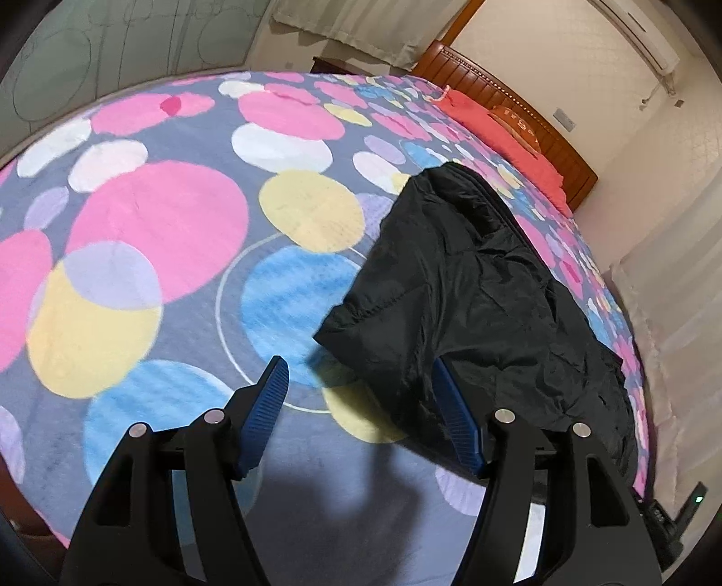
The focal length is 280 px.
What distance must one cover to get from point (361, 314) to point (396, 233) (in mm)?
79

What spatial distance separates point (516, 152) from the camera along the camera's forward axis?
1.172 m

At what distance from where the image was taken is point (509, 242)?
0.908ft

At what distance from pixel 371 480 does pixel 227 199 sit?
237 mm

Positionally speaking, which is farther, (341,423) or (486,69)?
(486,69)

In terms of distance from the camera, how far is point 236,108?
0.977 ft

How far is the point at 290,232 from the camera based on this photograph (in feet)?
0.731

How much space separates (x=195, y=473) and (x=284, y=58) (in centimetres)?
249.4

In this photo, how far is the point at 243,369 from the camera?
148mm

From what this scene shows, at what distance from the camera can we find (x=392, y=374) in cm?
13.9

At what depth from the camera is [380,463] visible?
0.490ft

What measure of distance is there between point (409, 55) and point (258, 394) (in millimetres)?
2035

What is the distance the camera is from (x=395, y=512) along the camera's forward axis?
0.433 feet

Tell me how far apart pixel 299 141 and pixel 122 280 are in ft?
0.879

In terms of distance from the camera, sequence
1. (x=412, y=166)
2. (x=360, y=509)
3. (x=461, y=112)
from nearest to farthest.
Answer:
(x=360, y=509)
(x=412, y=166)
(x=461, y=112)

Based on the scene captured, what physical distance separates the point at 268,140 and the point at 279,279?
0.201m

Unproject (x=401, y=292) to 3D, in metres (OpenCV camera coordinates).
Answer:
(0.024, 0.000, 0.165)

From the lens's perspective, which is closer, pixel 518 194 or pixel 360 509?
pixel 360 509

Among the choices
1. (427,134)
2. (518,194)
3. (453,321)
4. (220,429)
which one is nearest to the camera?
(220,429)

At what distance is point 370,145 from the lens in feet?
1.311

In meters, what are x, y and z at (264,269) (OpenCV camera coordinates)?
(-0.069, -0.017, 0.193)

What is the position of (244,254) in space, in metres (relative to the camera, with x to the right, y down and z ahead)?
(-0.085, -0.028, 0.191)

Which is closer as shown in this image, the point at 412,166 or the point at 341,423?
the point at 341,423
